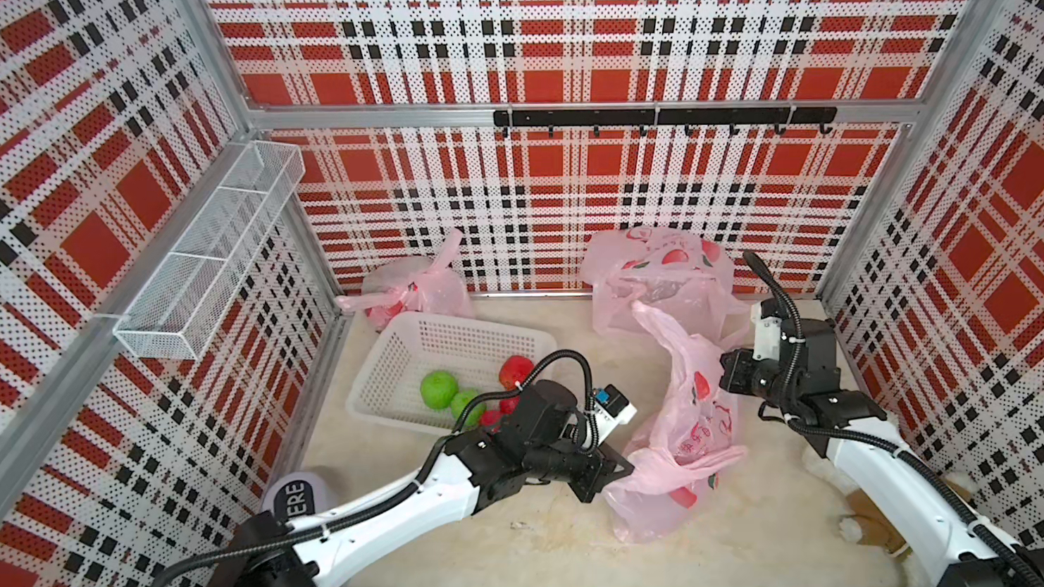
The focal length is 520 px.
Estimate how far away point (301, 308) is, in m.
1.134
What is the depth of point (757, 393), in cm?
73.4
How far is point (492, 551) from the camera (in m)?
0.864
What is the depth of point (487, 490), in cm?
55.9
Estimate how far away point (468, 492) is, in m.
0.535
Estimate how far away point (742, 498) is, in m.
0.917
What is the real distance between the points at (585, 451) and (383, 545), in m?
0.274
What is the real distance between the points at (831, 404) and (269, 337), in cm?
97.4
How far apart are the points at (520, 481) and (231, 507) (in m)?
0.600
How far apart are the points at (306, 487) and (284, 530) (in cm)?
44.0
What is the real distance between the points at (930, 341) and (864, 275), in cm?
25.6
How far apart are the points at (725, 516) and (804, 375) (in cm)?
37.8
